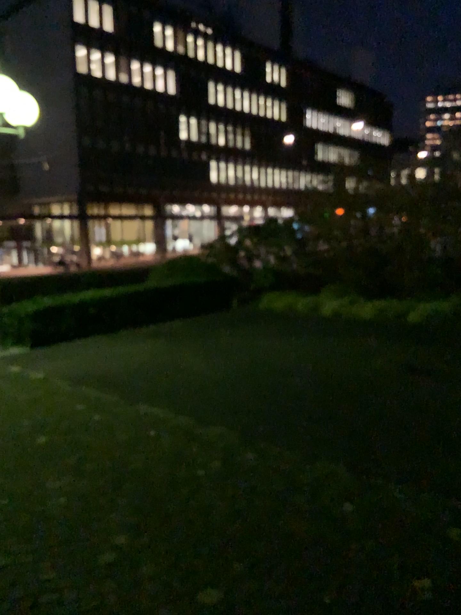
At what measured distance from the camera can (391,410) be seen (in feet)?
14.8

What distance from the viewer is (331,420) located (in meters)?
4.33

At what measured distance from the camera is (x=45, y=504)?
3.07 m

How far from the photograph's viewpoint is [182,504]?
3.03m

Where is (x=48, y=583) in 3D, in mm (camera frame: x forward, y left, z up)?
(2377, 827, -1290)

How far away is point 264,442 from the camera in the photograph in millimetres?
3926

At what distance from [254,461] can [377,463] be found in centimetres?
82

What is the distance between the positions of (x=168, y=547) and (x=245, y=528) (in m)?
0.42

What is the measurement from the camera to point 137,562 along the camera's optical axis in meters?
2.51

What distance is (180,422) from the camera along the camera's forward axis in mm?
4391

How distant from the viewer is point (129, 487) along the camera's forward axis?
10.7ft

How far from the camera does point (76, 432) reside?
4.22 metres

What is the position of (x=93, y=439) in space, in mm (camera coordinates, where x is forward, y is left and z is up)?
(4066, 1059, -1083)

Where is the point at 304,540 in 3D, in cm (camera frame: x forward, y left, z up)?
(263, -38, -121)
